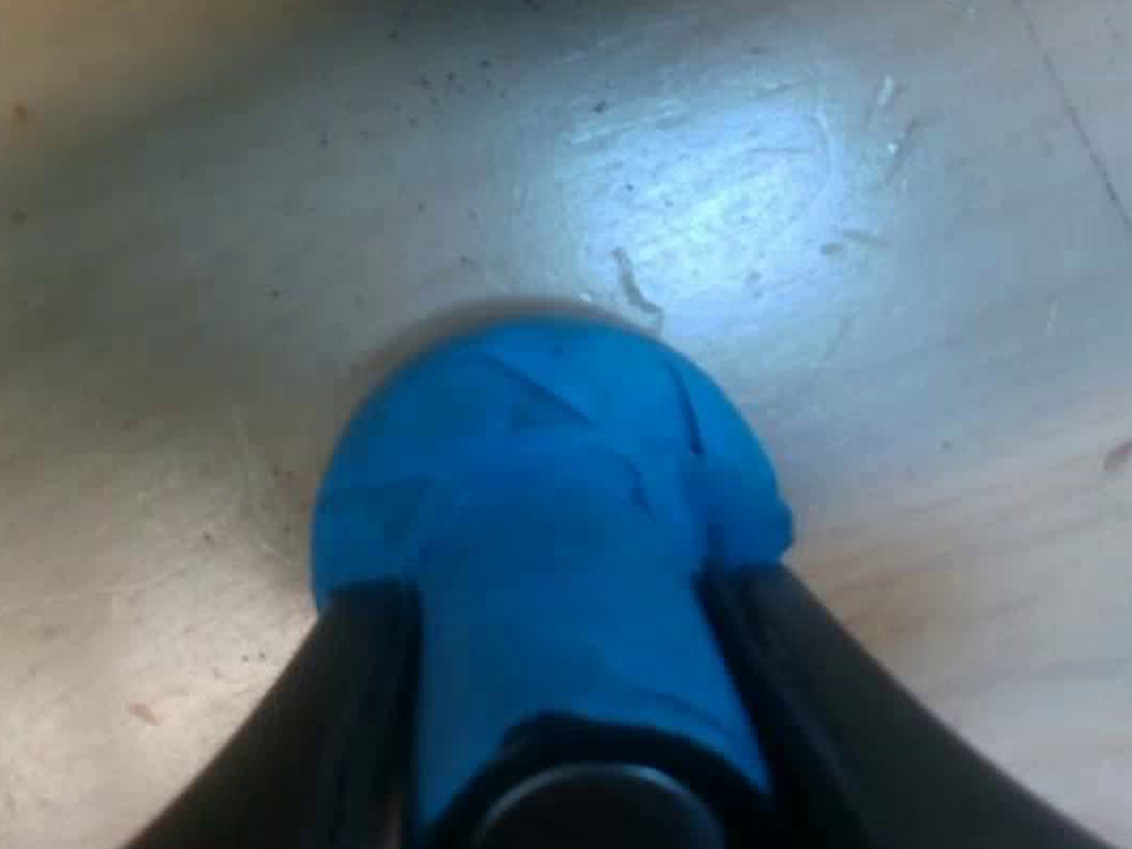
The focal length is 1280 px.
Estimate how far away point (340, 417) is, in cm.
14.1
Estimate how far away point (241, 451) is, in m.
0.141
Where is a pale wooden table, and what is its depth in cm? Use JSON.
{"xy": [126, 268], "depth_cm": 13.6}
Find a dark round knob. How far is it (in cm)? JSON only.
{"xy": [597, 816], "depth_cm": 8.2}
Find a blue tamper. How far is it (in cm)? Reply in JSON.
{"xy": [542, 478], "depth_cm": 11.5}
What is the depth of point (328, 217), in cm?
13.6
